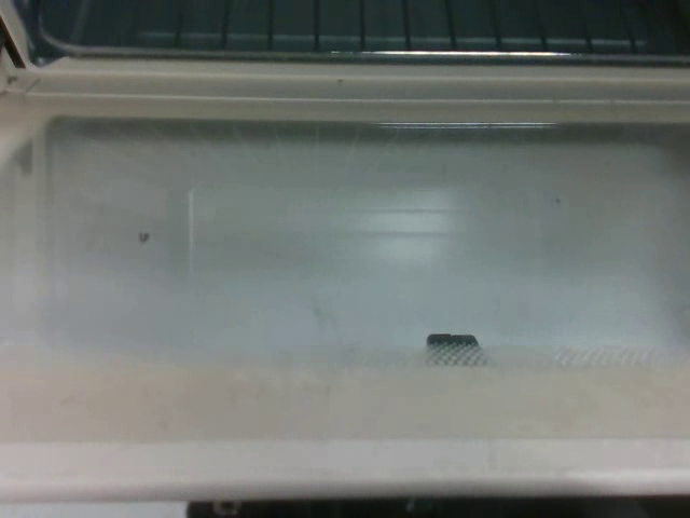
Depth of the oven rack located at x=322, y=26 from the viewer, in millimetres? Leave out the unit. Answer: 376
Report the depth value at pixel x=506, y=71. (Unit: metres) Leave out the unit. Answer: 0.31
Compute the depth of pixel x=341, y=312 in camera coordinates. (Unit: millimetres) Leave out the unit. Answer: 314
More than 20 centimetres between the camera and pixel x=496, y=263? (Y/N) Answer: Y
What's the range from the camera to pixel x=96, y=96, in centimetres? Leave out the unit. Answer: 33
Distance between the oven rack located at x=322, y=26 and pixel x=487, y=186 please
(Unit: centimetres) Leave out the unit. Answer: 13
